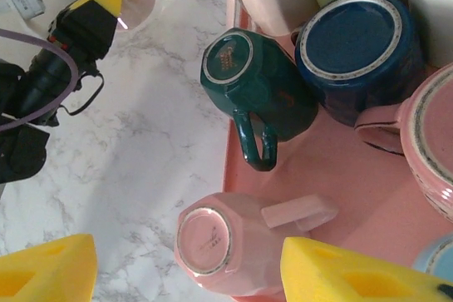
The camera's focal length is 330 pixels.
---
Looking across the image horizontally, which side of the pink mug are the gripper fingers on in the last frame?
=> left
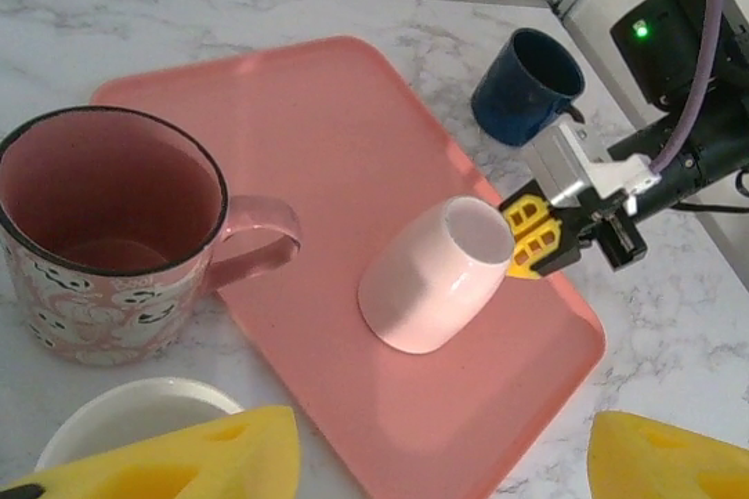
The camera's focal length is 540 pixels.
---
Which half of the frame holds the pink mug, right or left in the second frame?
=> left
